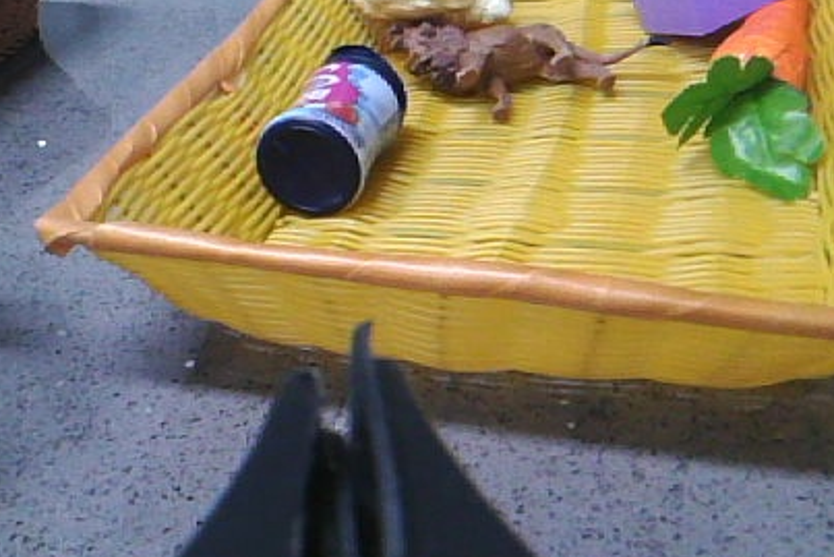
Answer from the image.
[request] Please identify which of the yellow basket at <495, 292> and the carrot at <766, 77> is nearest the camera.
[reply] the yellow basket
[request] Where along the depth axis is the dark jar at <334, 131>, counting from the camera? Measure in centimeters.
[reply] 41.5 cm
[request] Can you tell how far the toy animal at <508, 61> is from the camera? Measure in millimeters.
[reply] 512 mm
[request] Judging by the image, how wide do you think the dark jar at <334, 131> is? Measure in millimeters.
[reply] 42 mm
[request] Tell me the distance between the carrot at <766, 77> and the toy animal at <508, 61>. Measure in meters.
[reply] 0.122 m
